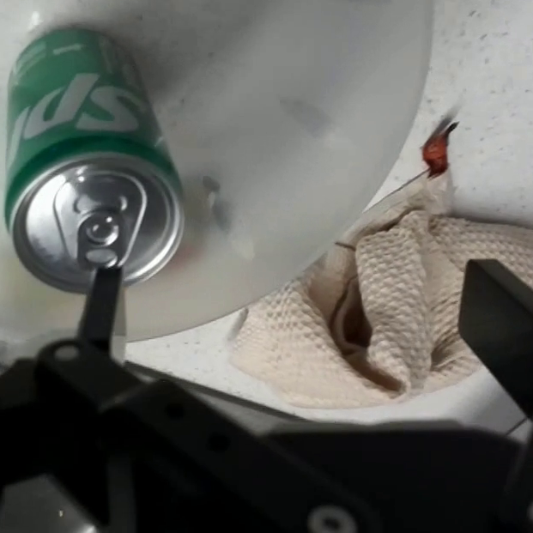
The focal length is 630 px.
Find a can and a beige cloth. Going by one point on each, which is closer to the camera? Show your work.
Can: pixel (95, 216), depth: about 18.7 cm
Beige cloth: pixel (351, 342), depth: about 33.4 cm
Compare the depths: 18.7 < 33.4
Closer: can
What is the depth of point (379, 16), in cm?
28.9
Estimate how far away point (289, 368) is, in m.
0.34
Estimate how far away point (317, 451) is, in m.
0.09
